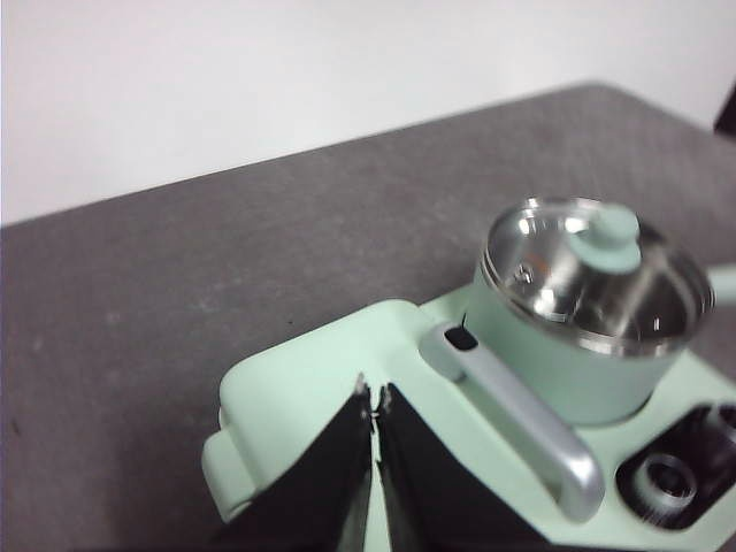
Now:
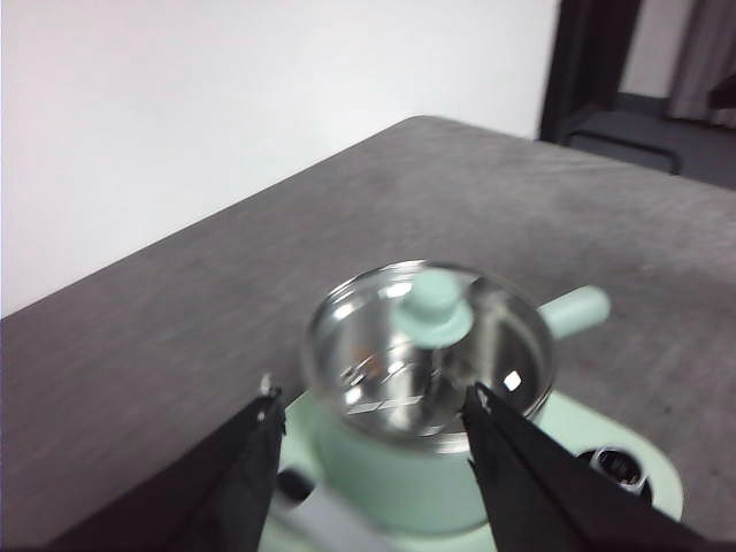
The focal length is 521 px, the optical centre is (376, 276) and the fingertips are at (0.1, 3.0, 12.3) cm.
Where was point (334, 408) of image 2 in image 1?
[504, 292]
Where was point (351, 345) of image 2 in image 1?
[519, 255]
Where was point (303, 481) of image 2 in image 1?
[469, 335]
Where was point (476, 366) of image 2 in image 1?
[619, 307]
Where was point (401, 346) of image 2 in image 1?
[564, 268]
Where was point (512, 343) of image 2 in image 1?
[662, 296]
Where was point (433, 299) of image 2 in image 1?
[613, 229]
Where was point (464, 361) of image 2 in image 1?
[610, 299]
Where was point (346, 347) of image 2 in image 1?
[515, 255]
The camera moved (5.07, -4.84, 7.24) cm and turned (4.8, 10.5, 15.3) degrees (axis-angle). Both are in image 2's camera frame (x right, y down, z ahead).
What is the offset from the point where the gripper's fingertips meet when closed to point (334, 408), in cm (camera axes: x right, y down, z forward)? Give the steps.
In image 1: (504, 292)
Lens distortion: small
Without the rotation = (504, 292) rotated by (-4.8, -10.5, -15.3) degrees = (413, 313)
Disparity in y = 313 - 408 = -95 px
Pixels from centre = 313 - 276 = 37 px
Depth = (focal length × move down - pixels from centre × move ahead) / disparity = (521 × (-4.84) - 37 × 7.24) / (-95) = (-2521.64 - 267.88) / (-95) = -2789.52 / (-95) = 29.4 cm
Right of the camera = (x - centre x) × depth / focal length = (334 - 376) × 29.4 / 521 = -2.4 cm
Down from the camera = (y - centre y) × depth / focal length = (408 - 276) × 29.4 / 521 = 7.4 cm
From the fingertips = (right, down, depth) - fingertips = (-2.4, 7.4, 29.4) - (0.1, 3.0, 12.3) = (-2.5, 4.4, 17.1) cm
Would the fingertips close on that exact spot? no
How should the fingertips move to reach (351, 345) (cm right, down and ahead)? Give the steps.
In image 1: (519, 255)
Lens distortion: small
Without the rotation = (519, 255) rotated by (-4.8, -10.5, -15.3) degrees = (417, 275)
Disparity in y = 275 - 345 = -70 px
Pixels from centre = 275 - 276 = -1 px
Depth = (focal length × move down - pixels from centre × move ahead) / disparity = (521 × (-4.84) - (-1) × 7.24) / (-70) = (-2521.64 - (-7.24)) / (-70) = -2514.4 / (-70) = 35.9 cm
Right of the camera = (x - centre x) × depth / focal length = (351 - 376) × 35.9 / 521 = -1.7 cm
Down from the camera = (y - centre y) × depth / focal length = (345 - 276) × 35.9 / 521 = 4.8 cm
From the fingertips = (right, down, depth) - fingertips = (-1.7, 4.8, 35.9) - (0.1, 3.0, 12.3) = (-1.8, 1.8, 23.6) cm
Would the fingertips close on that exact spot? no
